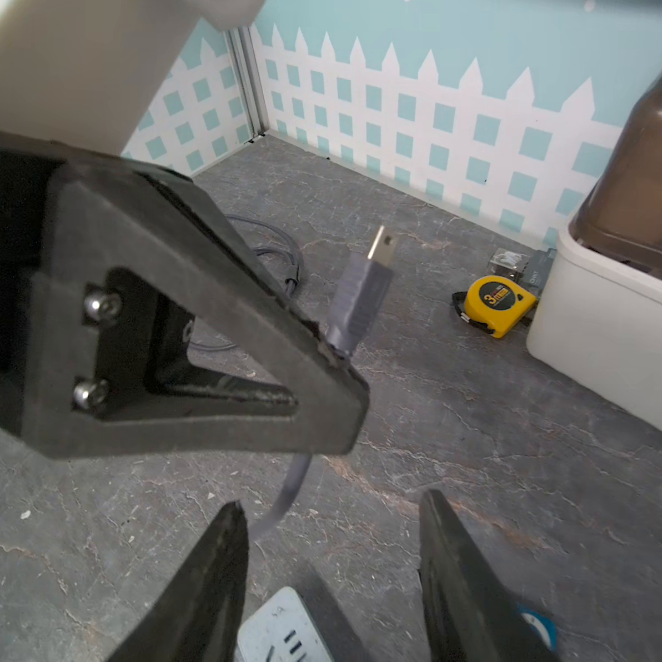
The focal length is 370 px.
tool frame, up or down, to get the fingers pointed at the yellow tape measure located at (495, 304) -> down
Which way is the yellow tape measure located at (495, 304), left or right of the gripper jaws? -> right
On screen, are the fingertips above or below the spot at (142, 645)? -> above
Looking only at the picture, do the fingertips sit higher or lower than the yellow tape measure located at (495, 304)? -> lower
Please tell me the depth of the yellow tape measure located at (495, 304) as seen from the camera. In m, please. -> 0.370m
